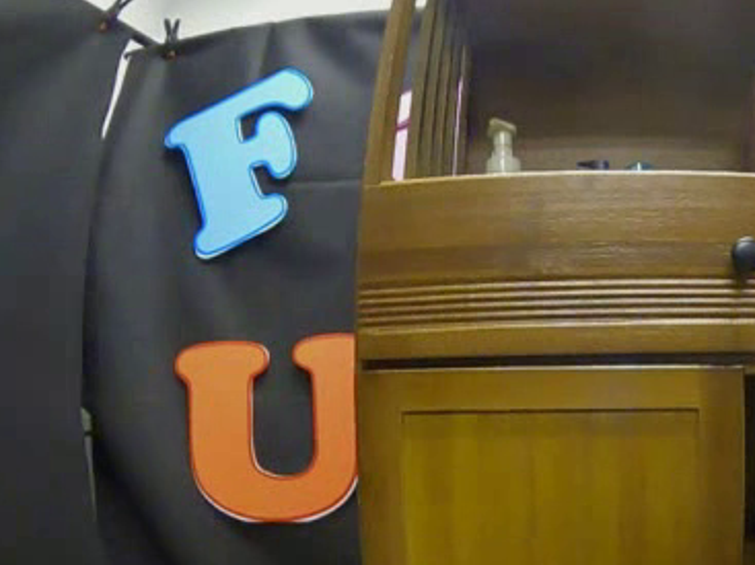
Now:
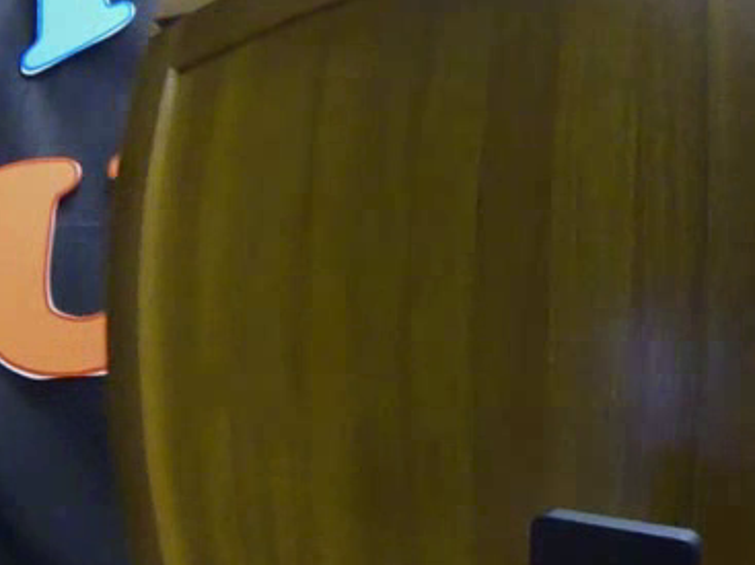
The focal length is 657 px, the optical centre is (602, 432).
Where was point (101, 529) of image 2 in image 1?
out of view
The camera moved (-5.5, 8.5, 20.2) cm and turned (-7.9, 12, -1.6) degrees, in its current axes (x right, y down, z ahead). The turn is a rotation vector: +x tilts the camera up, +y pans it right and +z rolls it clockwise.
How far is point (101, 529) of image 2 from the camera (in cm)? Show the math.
In image 1: out of view, so can't triangulate
Estimated depth ≈ 59.6 cm
